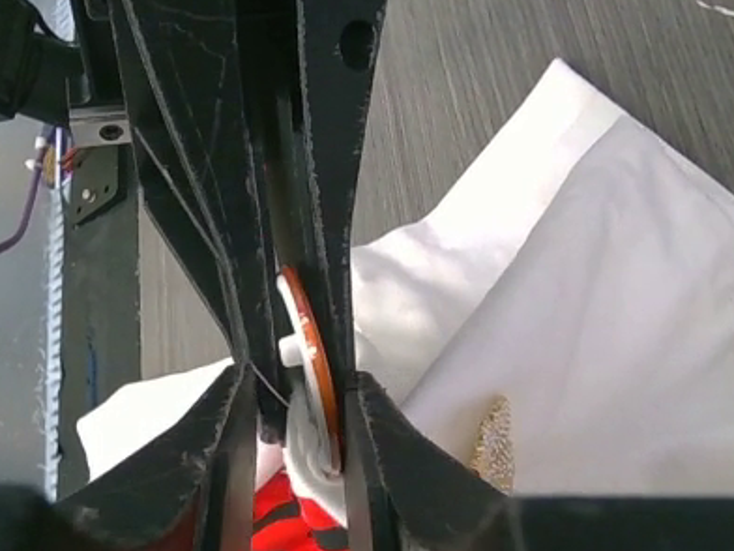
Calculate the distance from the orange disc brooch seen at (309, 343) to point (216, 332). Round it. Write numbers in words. Twelve inches
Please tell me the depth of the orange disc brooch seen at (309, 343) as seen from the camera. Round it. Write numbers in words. Six inches
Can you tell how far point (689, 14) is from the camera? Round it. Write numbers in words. Eleven inches
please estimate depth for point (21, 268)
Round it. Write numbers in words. Twenty-five inches
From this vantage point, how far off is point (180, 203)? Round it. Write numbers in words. Seven inches
